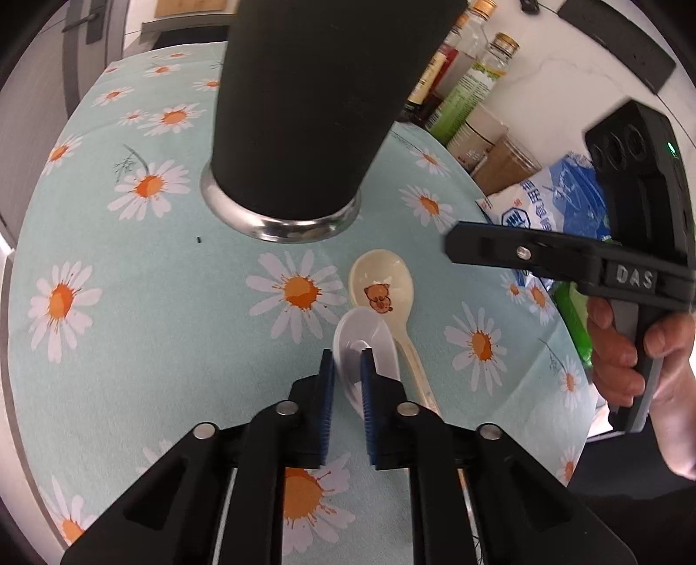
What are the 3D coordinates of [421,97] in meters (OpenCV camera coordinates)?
(0.098, -0.267, 0.291)

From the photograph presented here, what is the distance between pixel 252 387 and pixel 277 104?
0.411ft

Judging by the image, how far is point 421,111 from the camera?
32.3cm

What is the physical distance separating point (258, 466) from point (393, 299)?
126mm

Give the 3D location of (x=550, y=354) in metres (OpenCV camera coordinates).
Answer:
(0.200, 0.064, 0.209)

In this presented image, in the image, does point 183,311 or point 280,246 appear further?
point 280,246

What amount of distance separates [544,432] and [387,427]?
0.199 metres

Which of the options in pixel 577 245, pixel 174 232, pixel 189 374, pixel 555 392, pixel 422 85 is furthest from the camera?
pixel 422 85

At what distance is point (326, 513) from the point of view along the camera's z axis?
0.093 metres

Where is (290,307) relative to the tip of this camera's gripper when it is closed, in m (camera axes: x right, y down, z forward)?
(-0.031, -0.026, 0.008)

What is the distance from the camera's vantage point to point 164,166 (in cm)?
14.8

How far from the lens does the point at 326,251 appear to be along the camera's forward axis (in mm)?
164

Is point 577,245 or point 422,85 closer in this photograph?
point 577,245

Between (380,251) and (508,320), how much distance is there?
0.139 meters

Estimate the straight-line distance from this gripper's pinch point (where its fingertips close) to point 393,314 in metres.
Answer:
0.041

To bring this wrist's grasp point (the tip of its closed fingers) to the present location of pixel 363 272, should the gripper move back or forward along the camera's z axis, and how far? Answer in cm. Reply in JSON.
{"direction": "forward", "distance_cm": 1.9}

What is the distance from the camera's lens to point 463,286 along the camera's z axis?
0.198 m

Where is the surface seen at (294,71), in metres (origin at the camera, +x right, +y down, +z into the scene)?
(-0.022, -0.085, 0.077)

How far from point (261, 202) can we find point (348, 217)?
6.3cm

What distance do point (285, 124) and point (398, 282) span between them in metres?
0.108

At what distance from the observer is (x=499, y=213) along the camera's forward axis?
0.819ft

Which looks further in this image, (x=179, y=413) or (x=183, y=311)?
(x=183, y=311)

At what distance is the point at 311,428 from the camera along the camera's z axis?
6.9cm

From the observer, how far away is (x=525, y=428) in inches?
6.16

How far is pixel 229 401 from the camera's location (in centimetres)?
10.5

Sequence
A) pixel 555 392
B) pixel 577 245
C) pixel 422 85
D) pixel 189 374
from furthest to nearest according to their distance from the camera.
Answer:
pixel 422 85, pixel 555 392, pixel 189 374, pixel 577 245

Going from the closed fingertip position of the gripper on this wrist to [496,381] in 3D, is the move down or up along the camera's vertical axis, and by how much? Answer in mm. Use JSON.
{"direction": "down", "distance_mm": 31}
